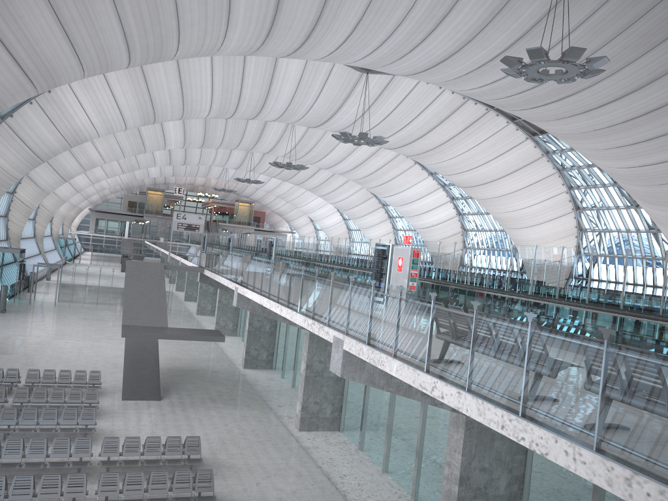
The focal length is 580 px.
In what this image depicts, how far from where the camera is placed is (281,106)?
44.1 metres

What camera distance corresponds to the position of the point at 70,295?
147 ft

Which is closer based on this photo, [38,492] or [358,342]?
[358,342]

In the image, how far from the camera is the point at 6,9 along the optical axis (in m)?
19.8

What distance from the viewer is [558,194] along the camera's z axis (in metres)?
50.2

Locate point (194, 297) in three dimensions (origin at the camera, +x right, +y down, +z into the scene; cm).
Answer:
(-1410, 472, 5858)

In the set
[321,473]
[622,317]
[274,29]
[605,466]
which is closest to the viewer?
[605,466]

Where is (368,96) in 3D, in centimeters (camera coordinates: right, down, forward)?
(256, -1148, 4324)

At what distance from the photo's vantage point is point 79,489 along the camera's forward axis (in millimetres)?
13328

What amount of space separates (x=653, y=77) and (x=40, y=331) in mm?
36248

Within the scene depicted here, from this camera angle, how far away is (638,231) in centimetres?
4601

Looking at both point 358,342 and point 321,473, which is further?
point 321,473

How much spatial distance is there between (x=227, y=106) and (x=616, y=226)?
32.8 metres

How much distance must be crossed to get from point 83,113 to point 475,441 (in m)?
35.5

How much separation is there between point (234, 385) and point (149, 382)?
4.10 meters

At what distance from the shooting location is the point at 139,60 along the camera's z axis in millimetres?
26356

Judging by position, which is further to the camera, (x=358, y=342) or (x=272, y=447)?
(x=272, y=447)

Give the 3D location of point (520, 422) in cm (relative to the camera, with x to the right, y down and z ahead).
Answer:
(188, 173, 582)

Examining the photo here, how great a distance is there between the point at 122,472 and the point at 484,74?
85.5ft

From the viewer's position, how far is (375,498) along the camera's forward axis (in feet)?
51.5

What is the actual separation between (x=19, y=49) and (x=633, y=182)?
119ft

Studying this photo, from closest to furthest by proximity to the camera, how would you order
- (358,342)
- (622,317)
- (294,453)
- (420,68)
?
(358,342) < (622,317) < (294,453) < (420,68)

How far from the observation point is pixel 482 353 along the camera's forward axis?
651 cm
